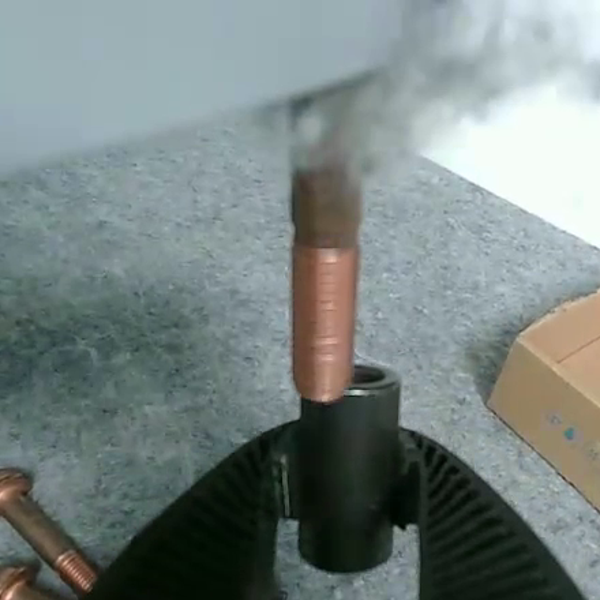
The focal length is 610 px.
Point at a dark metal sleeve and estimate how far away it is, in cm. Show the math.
Pixel: (345, 438)
Endpoints: (292, 469), (400, 469)
Apparent span = 400 − 292 = 108 px
True span ≈ 2.0 cm
Depth = focal length × true span ÷ apparent span = 610 × 2.0 ÷ 108 = 11.3 cm
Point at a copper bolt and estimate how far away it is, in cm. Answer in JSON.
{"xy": [3, 491], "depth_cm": 22.9}
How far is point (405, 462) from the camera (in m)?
0.117
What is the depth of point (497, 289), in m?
0.410
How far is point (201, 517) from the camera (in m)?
0.094
